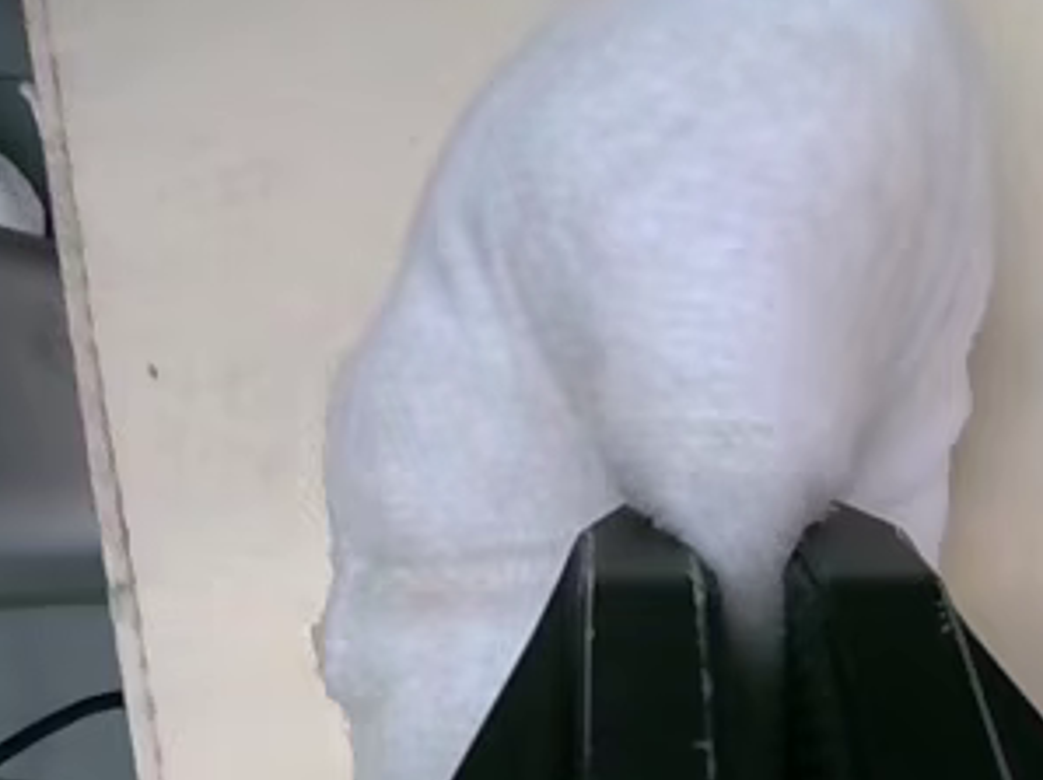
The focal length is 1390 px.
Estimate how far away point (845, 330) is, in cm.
9.1
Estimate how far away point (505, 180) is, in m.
0.10
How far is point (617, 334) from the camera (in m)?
0.09
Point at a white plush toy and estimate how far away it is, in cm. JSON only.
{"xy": [687, 295], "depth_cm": 8.6}
